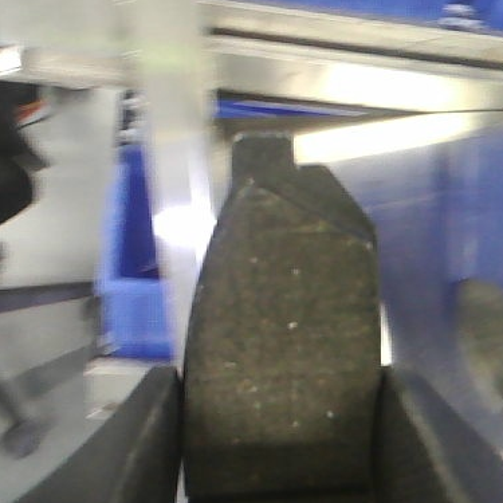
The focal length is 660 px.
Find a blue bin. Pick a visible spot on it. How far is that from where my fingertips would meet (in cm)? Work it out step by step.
Where the fingertips would meet: at (283, 410), depth: about 12.0 cm
Blue bin: at (129, 286), depth: about 85.1 cm
Forward = object depth - fingertip depth = 85.1 - 12.0 = 73.1 cm
Right of the fingertips: about -19.7 cm
Down from the fingertips: about 2.3 cm
Straight-line distance = sqrt(forward^2 + right^2 + down^2) = sqrt(73.1^2 + (-19.7)^2 + 2.3^2) = 75.7 cm
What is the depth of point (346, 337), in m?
0.106
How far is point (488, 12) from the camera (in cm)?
72.2
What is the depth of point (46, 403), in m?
1.332
